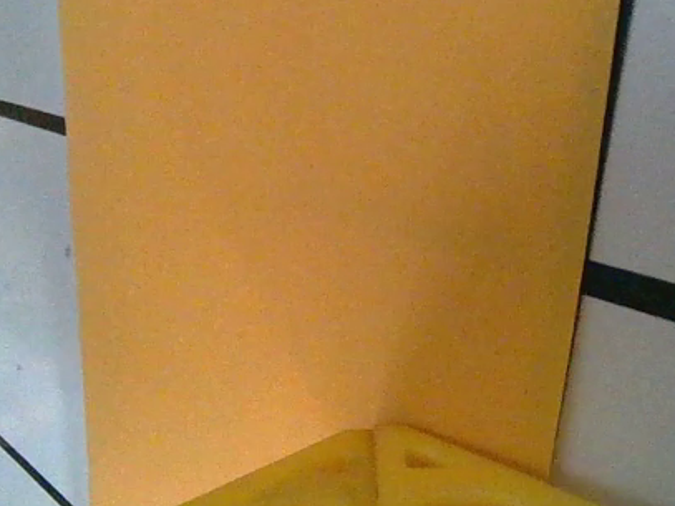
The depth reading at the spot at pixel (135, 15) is 11 centimetres.
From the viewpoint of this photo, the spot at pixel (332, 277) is 9 centimetres away.
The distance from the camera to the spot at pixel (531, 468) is 8 centimetres.
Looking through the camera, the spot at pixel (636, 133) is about 6 centimetres away.
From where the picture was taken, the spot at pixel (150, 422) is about 13 centimetres away.
